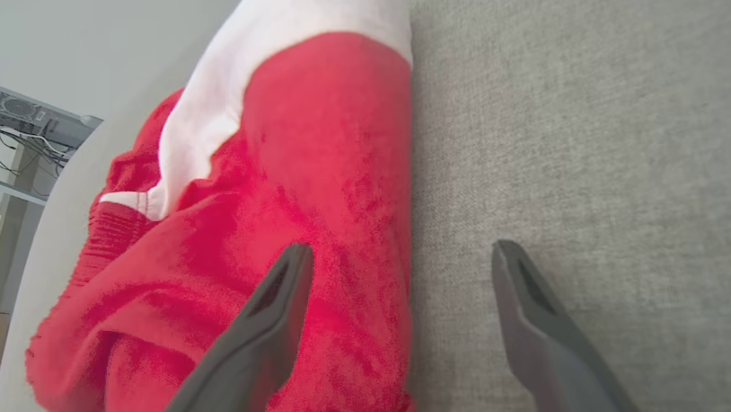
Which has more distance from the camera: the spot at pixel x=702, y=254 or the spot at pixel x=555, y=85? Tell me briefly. The spot at pixel x=555, y=85 is farther.
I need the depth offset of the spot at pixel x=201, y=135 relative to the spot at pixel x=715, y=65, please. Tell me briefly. The gap is 80 mm.
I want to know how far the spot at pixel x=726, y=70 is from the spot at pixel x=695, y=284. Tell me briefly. Best guess: 48 mm.
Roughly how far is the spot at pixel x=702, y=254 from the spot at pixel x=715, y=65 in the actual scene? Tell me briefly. Looks like 44 mm.
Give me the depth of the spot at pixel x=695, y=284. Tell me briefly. It's 84 mm away.
